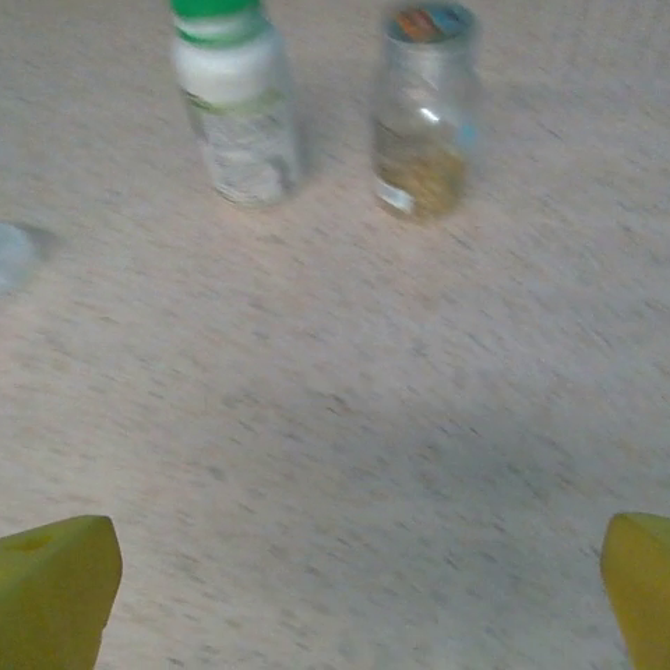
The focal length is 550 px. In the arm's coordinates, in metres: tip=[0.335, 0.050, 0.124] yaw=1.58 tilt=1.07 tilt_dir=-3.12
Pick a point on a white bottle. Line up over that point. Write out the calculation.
White bottle: at (229, 59)
Going straight down, the gripper lands at: (371, 634)
Offset right in the picture ≈ -0.054 m
Offset up in the picture ≈ 0.209 m
Picture right, in the arm's axes = (cos(yaw), sin(yaw)) = (cos(1.58), sin(1.58)) = (-0.009, 1.000)
Picture up, in the arm's axes = (-sin(yaw), cos(yaw)) = (-1.000, -0.009)
Move = offset right × picture right + offset up × picture up = -0.054 × (-0.009, 1.000) + 0.209 × (-1.000, -0.009) = (-0.209, -0.056) m
Target = tip + move = (0.335, 0.050) + (-0.209, -0.056) = (0.126, -0.006) m
Length of the move = √((-0.209)² + (-0.056)²) = 0.216 m
Already lined up (within 0.02 m)? 0.216 ≥ 0.02, so no
